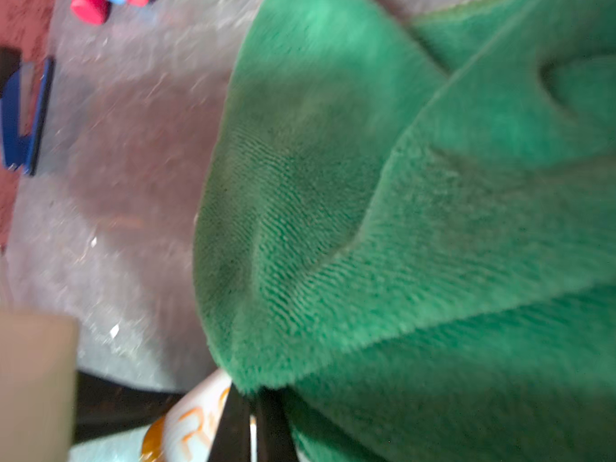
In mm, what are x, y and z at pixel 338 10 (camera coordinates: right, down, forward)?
(11, -77, 115)

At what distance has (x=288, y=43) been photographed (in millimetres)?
124

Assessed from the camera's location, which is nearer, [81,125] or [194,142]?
[194,142]

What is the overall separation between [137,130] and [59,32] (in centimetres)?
31.6

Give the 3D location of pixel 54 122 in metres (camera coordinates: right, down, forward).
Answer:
(-0.320, -0.128, 0.330)

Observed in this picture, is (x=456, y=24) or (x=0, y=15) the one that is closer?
(x=456, y=24)

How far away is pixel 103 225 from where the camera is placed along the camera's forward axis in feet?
0.75

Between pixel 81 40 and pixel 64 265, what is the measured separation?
0.24 meters

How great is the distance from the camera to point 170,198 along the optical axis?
0.583 feet

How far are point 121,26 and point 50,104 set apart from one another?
0.674 feet

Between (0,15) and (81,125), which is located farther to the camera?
(0,15)

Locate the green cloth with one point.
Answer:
(437,234)

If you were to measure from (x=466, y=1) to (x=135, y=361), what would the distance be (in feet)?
0.76

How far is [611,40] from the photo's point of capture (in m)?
0.08

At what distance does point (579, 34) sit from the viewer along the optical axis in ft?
0.26

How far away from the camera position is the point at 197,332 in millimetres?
155

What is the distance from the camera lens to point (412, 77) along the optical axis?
0.10 meters

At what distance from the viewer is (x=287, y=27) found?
125 millimetres
